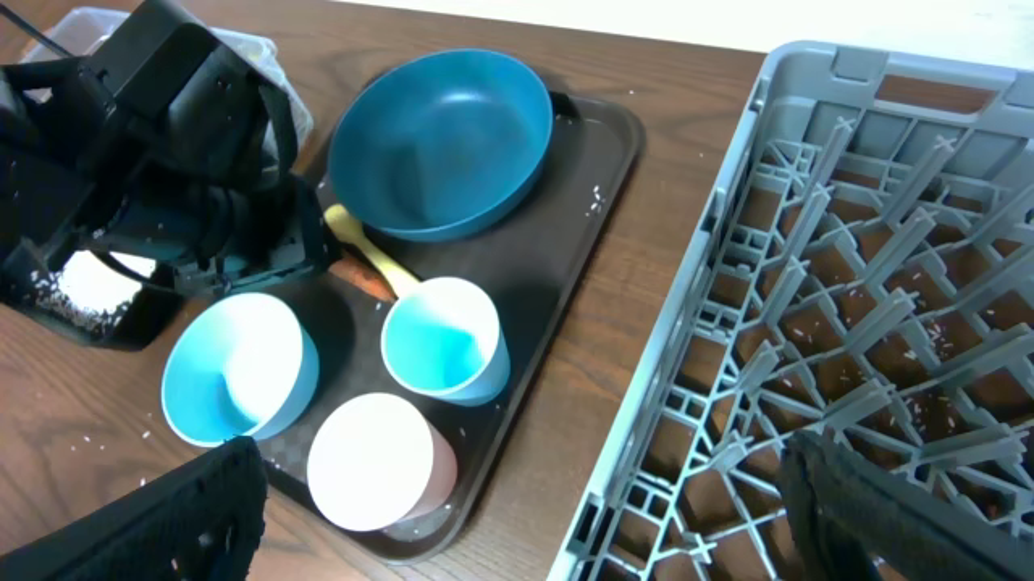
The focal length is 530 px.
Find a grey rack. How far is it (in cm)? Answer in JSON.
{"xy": [845, 320], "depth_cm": 35.0}
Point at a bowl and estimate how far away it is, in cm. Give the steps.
Location: (243, 368)
Edge pixels: (163, 380), (316, 356)
Apparent size = √((316 − 163)² + (380 − 356)²) = 155 px
True size ≈ 12.3 cm
Distance = focal length × true size / apparent size = 530 × 12.3 / 155 = 42.1 cm
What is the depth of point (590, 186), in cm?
45.2
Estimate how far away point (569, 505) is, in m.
0.350
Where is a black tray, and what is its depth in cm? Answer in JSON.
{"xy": [522, 259], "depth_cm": 43.5}
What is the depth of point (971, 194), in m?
0.366
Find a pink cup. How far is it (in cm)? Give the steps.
Location: (382, 459)
Edge pixels: (356, 397), (397, 520)
Apparent size = √((397 − 356)² + (520 − 397)²) = 130 px
True size ≈ 7.6 cm
Distance = focal length × true size / apparent size = 530 × 7.6 / 130 = 31.0 cm
